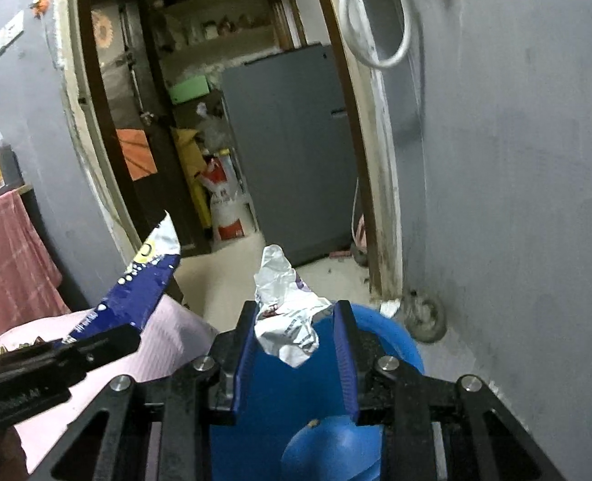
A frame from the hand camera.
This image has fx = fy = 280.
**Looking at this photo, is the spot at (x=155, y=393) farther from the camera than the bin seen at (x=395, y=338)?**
No.

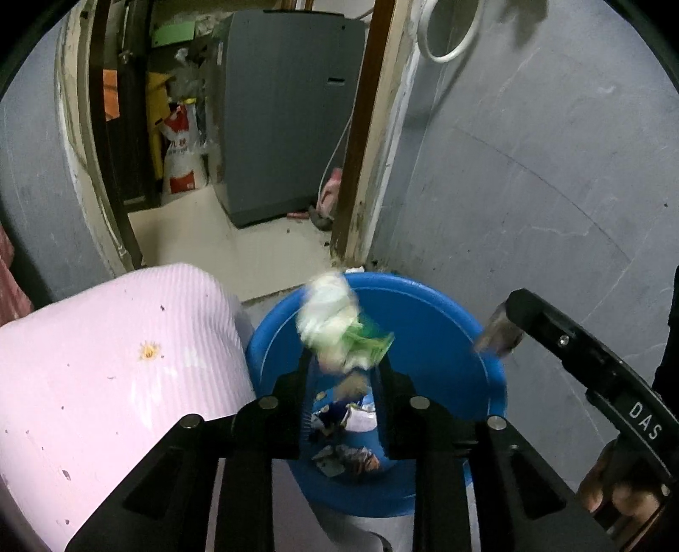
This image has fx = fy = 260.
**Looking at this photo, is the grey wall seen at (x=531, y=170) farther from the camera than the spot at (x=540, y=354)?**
No.

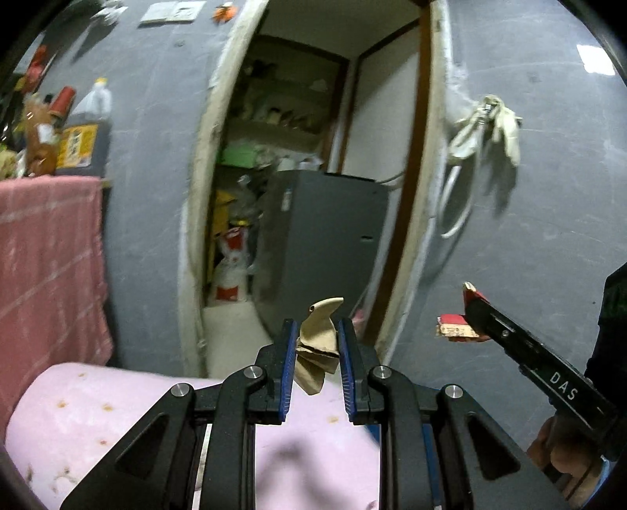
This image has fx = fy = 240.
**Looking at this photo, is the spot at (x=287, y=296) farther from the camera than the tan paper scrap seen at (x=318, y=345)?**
Yes.

